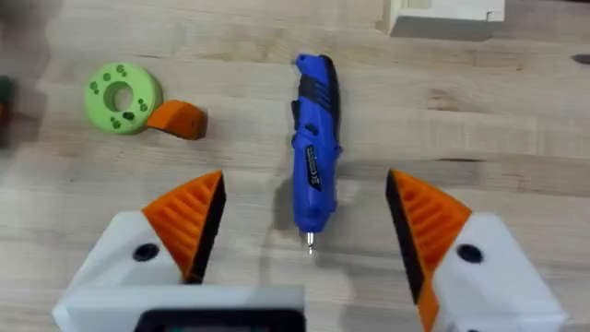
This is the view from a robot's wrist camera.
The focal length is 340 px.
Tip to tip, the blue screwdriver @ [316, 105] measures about 20.0 centimetres.
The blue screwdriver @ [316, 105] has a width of 5.1 centimetres.
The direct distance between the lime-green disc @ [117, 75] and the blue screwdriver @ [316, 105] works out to 24.6 centimetres.
